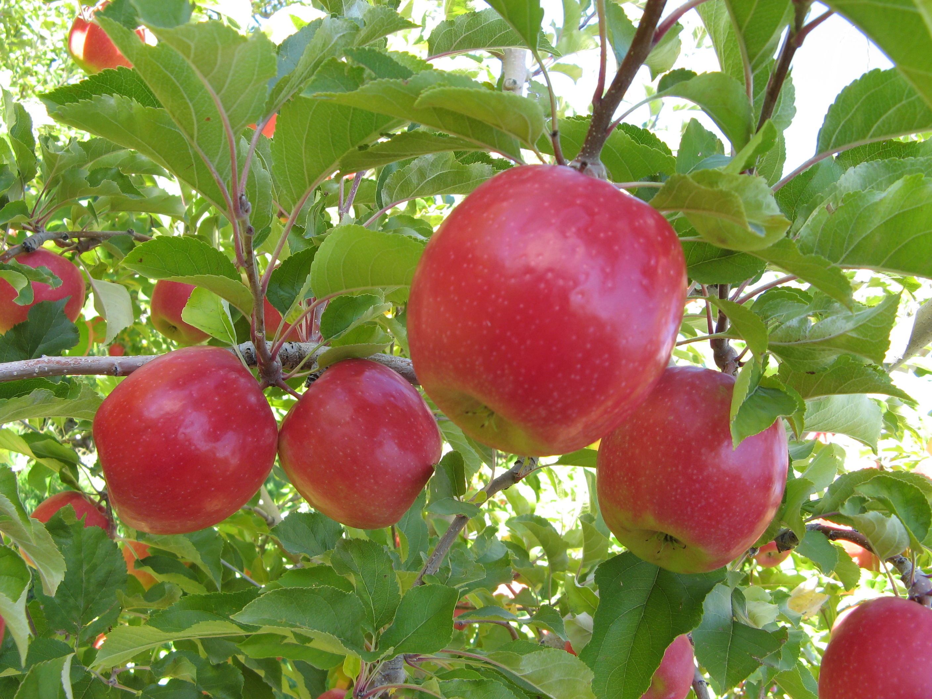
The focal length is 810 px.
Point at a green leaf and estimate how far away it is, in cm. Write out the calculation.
Location: (427, 115)
Edges: (322, 94), (516, 141)
Apparent size = √((516 - 322)² + (141 - 94)²) = 200 px
Real size ≈ 6.5 cm
Depth = focal length · real size / apparent size = 810 · 6.5 / 200 = 26.3 cm
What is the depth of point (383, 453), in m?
0.380
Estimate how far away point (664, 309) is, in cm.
25.9
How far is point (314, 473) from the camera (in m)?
0.383
